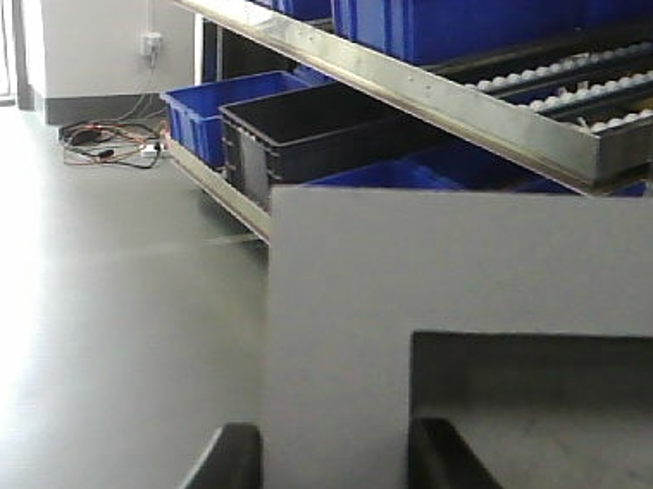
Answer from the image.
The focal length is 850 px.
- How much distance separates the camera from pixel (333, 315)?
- Roughly 11 centimeters
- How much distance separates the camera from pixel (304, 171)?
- Roughly 219 centimeters
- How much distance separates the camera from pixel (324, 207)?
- Roughly 11 centimeters
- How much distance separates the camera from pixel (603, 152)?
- Roughly 131 centimeters
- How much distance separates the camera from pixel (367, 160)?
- Roughly 227 centimeters
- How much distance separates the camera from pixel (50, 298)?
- Roughly 229 centimeters
